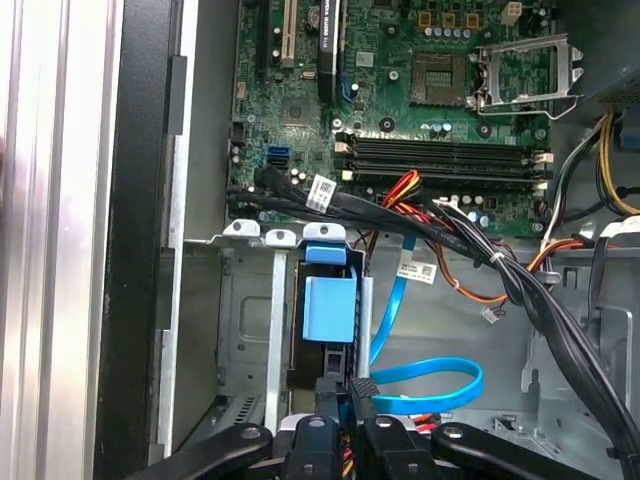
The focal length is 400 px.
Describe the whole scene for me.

An open metal computer case holds a green circuit board at the top, with an open processor socket and long black memory slots. Bundles of black and coloured cables cross the middle, near a blue plastic part and a bright blue looped cable. A black gripper comes in from the bottom, and silver and black metal rails run along the left side.

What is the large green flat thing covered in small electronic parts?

It is a computer motherboard.

Estimate, in the real 3D scene, the distance from the point @ column 329, row 309 to pixel column 607, row 222. (in m)

0.27 m

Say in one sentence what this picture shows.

It shows the inside of an open desktop computer case, with a black gripper reaching in from the bottom edge.

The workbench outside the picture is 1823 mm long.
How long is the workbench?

The workbench is 1823 mm long.

